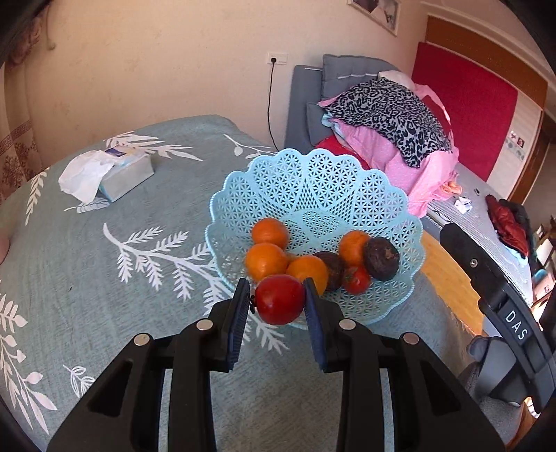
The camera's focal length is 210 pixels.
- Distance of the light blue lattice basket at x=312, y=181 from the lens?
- 27.3 cm.
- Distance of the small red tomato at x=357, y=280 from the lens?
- 17.7 cm.
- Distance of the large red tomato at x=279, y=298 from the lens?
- 10.6 cm.
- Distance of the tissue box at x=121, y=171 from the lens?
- 25.1 cm.
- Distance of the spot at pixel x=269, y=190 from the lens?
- 26.3 cm.
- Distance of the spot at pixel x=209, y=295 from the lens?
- 19.1 cm.
